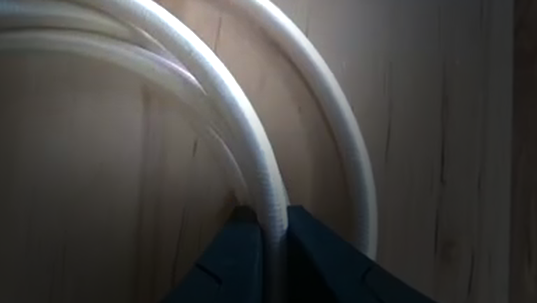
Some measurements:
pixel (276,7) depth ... 0.113 m.
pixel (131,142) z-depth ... 0.112 m.
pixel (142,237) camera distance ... 0.111 m.
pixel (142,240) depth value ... 0.111 m.
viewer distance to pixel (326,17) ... 0.116 m.
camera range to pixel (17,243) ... 0.110 m.
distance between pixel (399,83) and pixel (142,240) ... 0.074 m.
